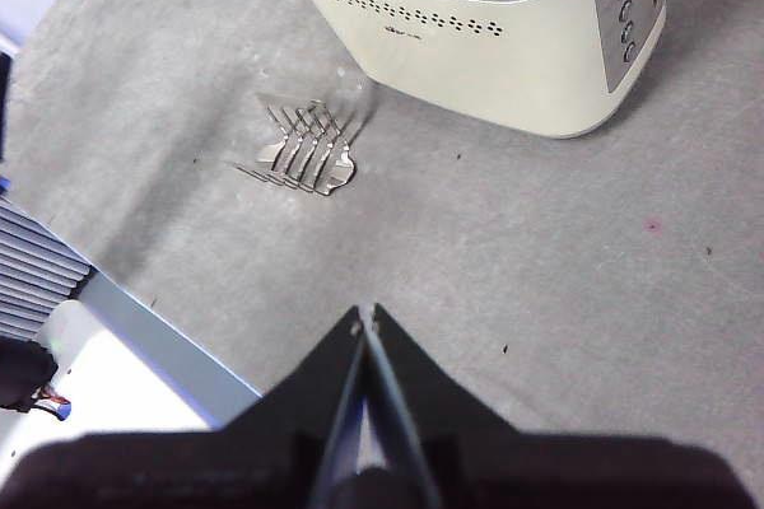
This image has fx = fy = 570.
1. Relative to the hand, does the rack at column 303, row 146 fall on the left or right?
left
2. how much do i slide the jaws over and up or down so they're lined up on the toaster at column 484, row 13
right by 6.6 centimeters; up by 5.8 centimeters
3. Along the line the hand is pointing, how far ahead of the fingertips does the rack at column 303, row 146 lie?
43.2 centimeters
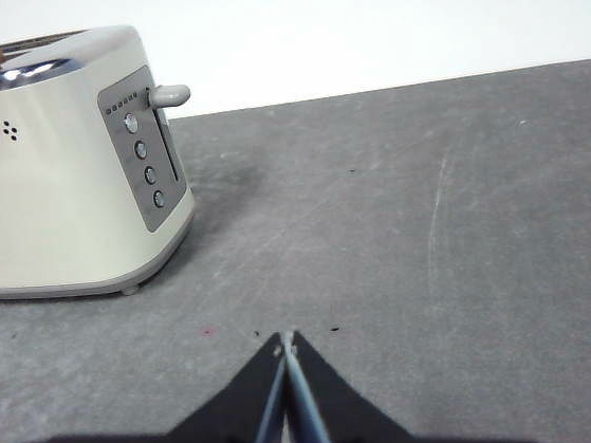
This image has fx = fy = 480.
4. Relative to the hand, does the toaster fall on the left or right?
left
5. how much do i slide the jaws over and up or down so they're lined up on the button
left by 11.2 centimeters; up by 3.3 centimeters
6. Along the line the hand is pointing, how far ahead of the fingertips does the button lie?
25.2 centimeters
